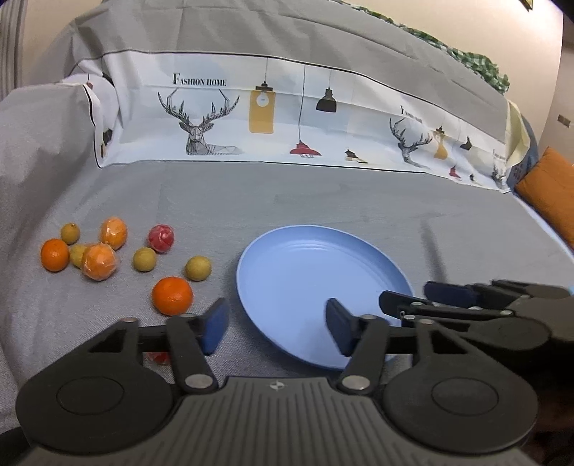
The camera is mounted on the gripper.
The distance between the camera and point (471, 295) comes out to 17.1 centimetres.
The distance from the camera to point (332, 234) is 35.4 centimetres.
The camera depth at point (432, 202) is 56.8 centimetres.
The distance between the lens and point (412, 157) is 76.8 centimetres.
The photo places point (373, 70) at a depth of 60.9 centimetres.
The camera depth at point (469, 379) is 5.2 centimetres.
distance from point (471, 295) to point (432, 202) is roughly 47.2 centimetres
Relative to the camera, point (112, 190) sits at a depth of 37.1 centimetres.
